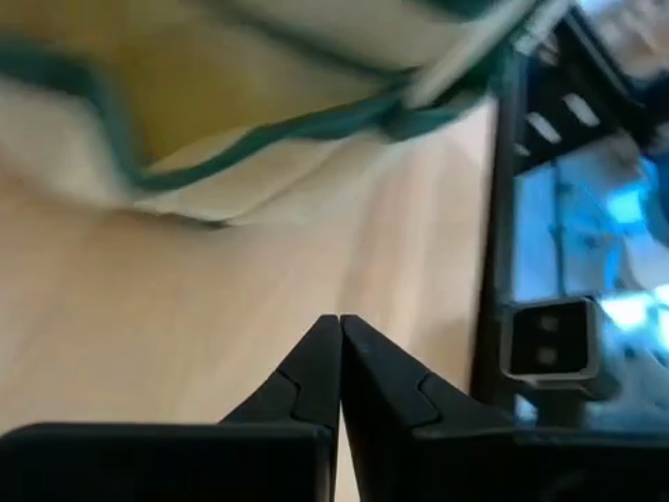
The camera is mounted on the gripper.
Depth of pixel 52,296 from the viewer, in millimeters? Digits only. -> 123
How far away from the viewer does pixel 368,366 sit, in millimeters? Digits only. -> 77
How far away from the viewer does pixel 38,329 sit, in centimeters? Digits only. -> 11.8
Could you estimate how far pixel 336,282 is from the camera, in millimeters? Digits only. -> 198
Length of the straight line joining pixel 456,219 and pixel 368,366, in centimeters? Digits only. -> 21.7
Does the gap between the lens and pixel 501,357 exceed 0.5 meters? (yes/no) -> no
